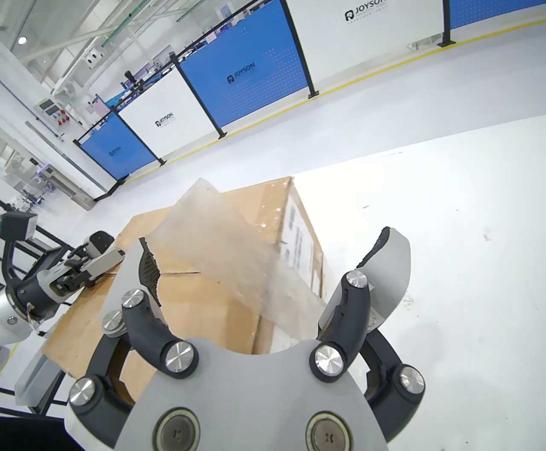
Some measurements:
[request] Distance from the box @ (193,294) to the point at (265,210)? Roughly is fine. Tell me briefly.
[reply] About 105mm, straight-line.
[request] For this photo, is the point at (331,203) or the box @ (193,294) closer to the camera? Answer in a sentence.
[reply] The box @ (193,294) is the nearer one.
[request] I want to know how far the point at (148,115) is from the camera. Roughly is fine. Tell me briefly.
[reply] Looks like 3086mm.
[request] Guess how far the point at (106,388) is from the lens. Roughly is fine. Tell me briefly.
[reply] Roughly 62mm.
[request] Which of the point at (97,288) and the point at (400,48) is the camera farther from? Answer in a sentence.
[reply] The point at (400,48), it's more distant.
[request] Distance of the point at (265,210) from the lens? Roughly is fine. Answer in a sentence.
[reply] The camera is 215mm from the point at (265,210).
